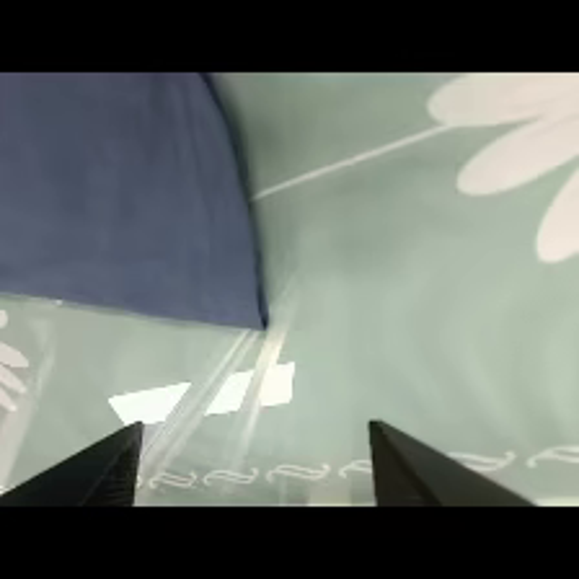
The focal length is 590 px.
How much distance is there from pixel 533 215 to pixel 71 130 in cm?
15.7

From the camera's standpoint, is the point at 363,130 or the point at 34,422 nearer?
the point at 363,130

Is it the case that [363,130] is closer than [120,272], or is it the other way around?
[363,130]

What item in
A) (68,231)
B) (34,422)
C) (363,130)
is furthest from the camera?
(34,422)

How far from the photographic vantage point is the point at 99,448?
167mm

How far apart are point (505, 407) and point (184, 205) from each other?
13.6 cm

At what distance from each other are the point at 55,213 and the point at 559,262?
0.594 feet

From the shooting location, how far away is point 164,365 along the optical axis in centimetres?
26.7

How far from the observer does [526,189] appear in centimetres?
17.0

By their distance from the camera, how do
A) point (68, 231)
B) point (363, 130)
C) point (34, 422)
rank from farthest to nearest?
1. point (34, 422)
2. point (68, 231)
3. point (363, 130)

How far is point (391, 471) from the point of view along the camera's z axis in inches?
6.86

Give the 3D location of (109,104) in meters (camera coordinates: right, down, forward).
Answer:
(-0.048, -0.074, 0.201)

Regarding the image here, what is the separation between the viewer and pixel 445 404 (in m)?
0.221

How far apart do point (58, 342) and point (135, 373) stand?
4.2 cm

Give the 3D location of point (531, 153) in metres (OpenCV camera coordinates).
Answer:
(0.077, -0.046, 0.164)

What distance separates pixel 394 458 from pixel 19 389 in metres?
0.223

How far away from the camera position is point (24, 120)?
0.217 metres

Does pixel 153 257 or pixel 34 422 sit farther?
pixel 34 422

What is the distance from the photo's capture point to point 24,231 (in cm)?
24.7

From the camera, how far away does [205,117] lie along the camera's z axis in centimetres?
19.1

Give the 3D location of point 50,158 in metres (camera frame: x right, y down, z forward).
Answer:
(-0.075, -0.061, 0.222)

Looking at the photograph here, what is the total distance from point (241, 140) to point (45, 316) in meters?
0.138

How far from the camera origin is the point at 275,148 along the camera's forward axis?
0.620 feet
